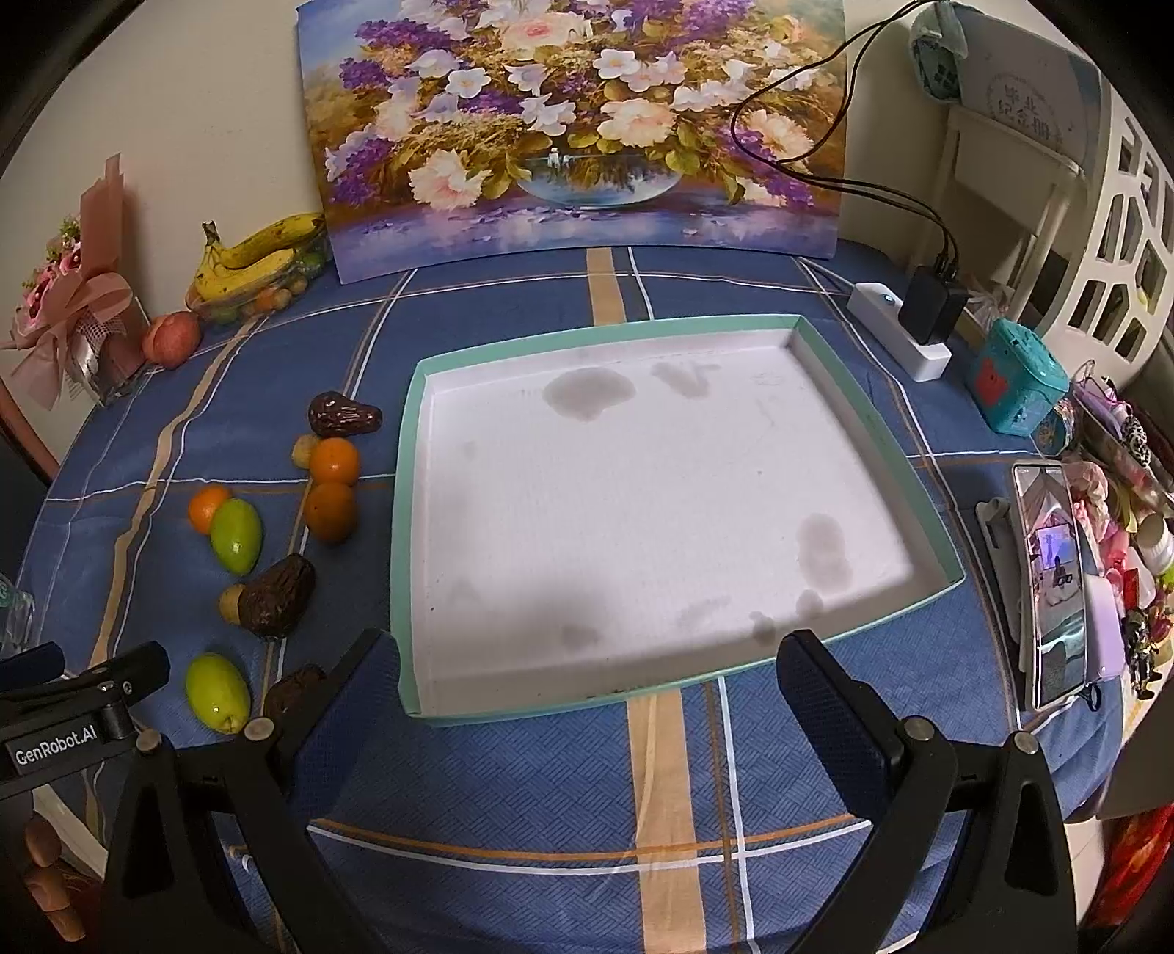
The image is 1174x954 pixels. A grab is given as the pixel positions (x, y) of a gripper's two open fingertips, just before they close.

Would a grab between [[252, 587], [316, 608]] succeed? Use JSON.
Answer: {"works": true}

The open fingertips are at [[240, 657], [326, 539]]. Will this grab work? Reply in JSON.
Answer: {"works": false, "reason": "blocked"}

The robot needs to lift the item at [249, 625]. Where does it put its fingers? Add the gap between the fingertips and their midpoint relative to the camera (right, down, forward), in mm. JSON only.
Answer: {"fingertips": [[256, 647], [302, 546]], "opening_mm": 67, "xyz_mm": [-174, 52, 209]}

